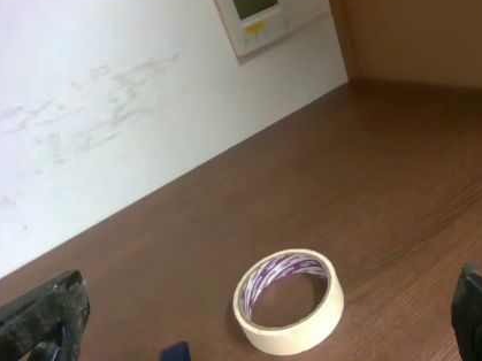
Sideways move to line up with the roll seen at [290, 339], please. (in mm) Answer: right by 14 millimeters
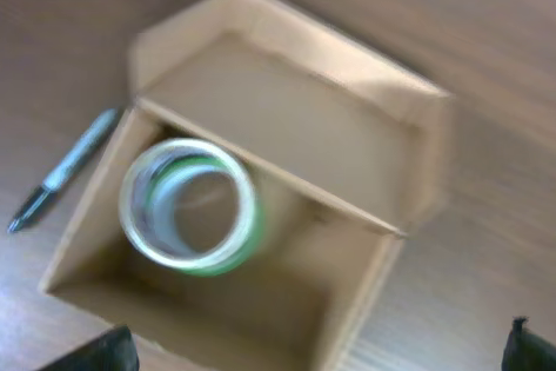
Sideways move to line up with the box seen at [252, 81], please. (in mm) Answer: left by 54 millimeters
